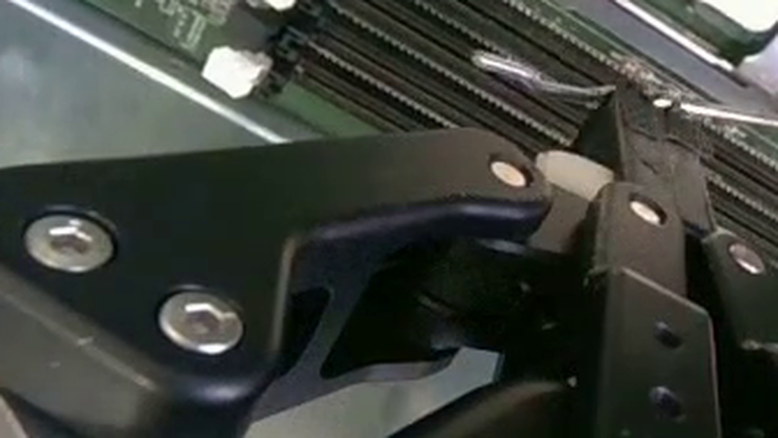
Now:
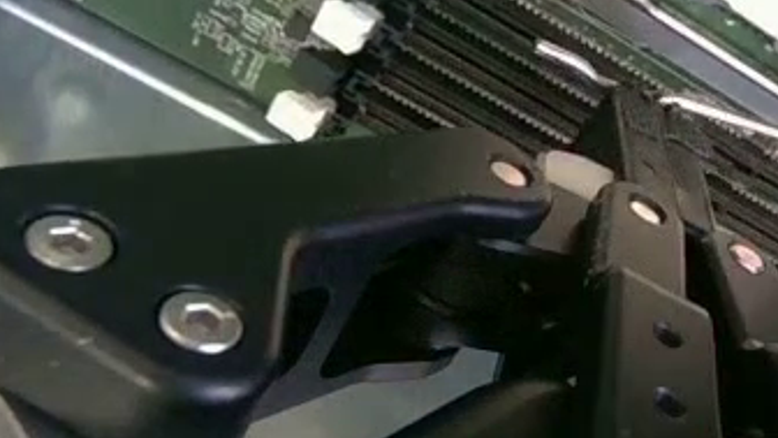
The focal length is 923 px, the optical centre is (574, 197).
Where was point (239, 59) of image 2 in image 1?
[181, 20]
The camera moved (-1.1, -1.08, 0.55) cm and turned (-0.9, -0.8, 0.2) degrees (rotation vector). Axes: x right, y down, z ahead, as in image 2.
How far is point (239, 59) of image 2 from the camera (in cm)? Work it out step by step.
Same point in image 1: (181, 20)
Lens distortion: small
Without the rotation = (181, 20) rotated by (0.9, 0.8, -0.2) degrees = (194, 7)
Parallax in y = 7 - 59 = -52 px
Pixels from centre = 7 - 197 = -190 px
Depth = (focal length × move down - pixels from centre × move ahead) / parallax = (923 × (-1.08) - (-190) × 0.55) / (-52) = (-996.84 - (-104.5)) / (-52) = -892.34 / (-52) = 17.2 cm
